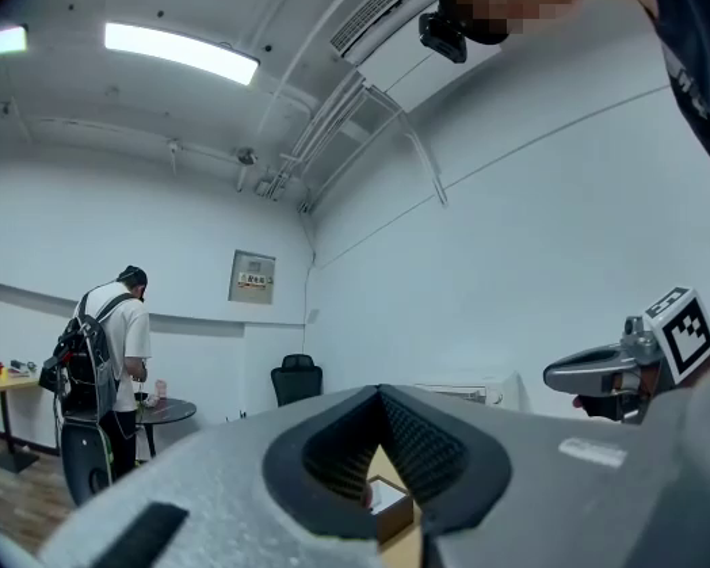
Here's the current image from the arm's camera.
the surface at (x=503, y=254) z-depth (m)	0.9
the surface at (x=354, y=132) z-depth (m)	1.8
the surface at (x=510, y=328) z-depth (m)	0.8
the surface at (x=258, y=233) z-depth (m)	2.2
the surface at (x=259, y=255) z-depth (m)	2.2
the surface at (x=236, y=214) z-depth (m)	2.1
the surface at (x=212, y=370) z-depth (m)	1.7
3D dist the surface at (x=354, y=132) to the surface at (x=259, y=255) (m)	1.6
